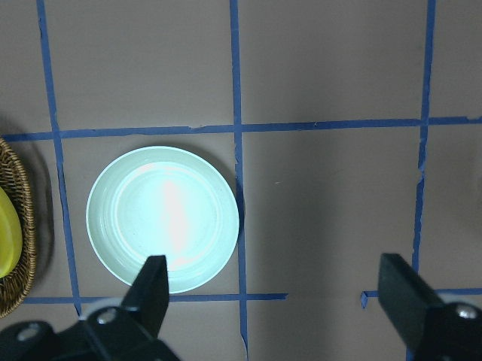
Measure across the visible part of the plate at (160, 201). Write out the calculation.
Real span ≈ 19.7 cm
Edge pixels: (88, 203), (237, 233)
Apparent span = √((237 − 88)² + (233 − 203)²) = 152 px
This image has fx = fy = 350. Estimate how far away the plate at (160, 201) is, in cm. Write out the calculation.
Depth = focal length × real span / apparent span = 350 × 19.7 / 152 = 45.4 cm
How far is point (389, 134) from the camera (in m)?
0.45
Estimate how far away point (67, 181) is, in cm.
46.7
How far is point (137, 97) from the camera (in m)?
0.44
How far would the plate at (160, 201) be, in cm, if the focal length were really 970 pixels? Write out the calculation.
Depth = focal length × real span / apparent span = 970 × 19.7 / 152 = 125.7 cm
